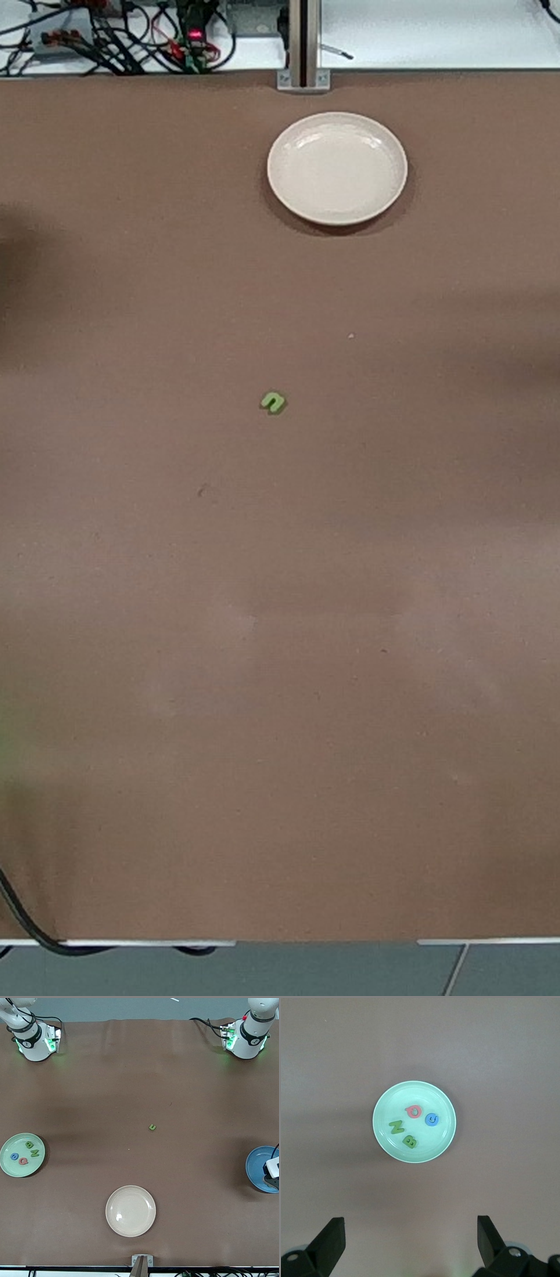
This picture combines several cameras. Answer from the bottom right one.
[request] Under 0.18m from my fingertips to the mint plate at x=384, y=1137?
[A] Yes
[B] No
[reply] B
